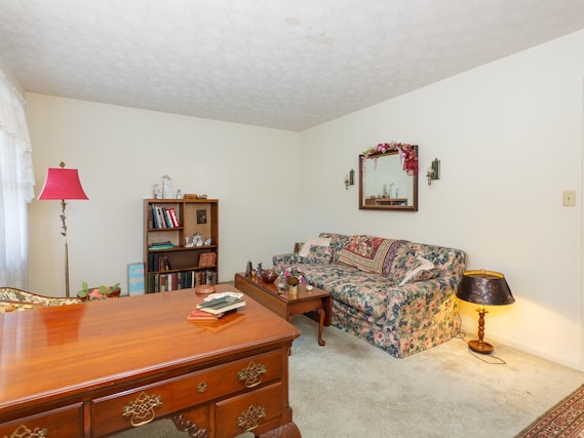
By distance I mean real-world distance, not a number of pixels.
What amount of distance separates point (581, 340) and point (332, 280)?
6.60 feet

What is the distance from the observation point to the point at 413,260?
325cm

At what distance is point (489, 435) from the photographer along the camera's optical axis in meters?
1.67

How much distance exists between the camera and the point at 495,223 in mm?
2850

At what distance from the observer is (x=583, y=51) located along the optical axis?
2.30 meters

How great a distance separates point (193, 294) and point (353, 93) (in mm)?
2979

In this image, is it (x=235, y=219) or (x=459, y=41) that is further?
(x=235, y=219)

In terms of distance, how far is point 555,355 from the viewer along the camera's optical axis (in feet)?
8.05

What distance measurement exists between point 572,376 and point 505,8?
8.54 ft

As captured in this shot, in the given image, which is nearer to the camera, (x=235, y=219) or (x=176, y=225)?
(x=176, y=225)

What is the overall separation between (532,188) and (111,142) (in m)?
4.71

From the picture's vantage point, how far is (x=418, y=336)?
2.64 metres

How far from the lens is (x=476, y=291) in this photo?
2.49 meters

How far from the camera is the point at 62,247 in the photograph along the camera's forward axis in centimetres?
404

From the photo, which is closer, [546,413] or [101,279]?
[546,413]

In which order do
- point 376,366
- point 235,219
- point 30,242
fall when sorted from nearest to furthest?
point 376,366 < point 30,242 < point 235,219

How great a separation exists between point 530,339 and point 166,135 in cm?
475

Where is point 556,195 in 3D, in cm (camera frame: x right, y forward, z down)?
(209, 245, -19)

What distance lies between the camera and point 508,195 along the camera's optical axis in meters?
2.75

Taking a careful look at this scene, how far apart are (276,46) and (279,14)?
43cm

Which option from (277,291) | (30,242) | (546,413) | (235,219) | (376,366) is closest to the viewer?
(546,413)

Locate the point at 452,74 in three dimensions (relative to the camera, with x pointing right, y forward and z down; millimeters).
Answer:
(1592, 3120, -1437)

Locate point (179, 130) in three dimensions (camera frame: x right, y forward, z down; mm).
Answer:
(-1607, 4635, -1260)
